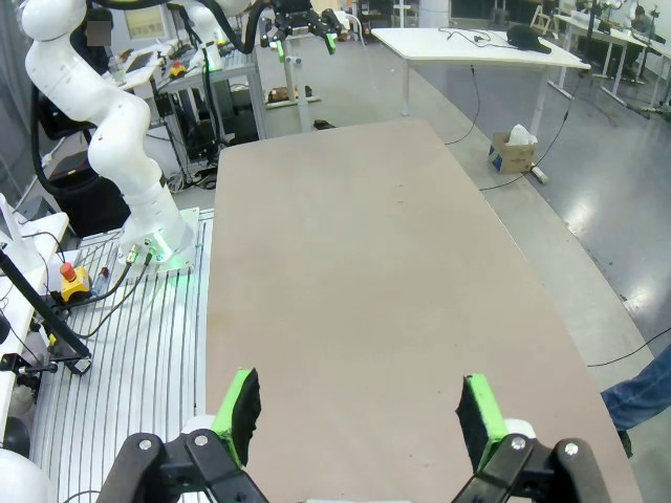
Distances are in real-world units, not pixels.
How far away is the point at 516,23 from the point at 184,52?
7.479ft

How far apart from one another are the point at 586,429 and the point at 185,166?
2.607 metres

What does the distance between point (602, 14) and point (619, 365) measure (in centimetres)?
476.2

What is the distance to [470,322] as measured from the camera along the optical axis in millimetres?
587

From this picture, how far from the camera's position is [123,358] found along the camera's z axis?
0.739 metres

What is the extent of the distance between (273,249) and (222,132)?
2.168 metres

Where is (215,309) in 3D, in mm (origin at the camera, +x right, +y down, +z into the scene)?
(-213, 80, 643)

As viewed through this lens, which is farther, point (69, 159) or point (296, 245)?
point (69, 159)

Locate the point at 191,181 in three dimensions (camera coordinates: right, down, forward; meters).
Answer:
(-1.008, -0.582, 2.460)

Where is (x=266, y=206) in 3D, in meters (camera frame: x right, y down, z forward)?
(-0.153, -0.129, 0.822)

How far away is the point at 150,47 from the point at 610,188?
3.858m

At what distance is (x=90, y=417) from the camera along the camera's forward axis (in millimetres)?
640

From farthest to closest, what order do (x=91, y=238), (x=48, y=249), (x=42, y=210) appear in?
1. (x=42, y=210)
2. (x=91, y=238)
3. (x=48, y=249)

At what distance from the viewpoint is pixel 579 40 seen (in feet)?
9.935

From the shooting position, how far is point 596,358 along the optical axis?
1.382 meters

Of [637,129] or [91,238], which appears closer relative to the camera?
[91,238]

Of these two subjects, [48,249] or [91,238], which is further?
[91,238]

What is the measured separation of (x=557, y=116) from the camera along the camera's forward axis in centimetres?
293.2

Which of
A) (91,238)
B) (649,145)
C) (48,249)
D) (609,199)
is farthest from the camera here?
(649,145)

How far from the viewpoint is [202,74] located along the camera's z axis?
2.005 meters

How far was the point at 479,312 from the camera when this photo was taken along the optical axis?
598 millimetres

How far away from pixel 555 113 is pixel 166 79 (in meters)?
3.343

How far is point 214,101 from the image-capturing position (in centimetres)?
220.6
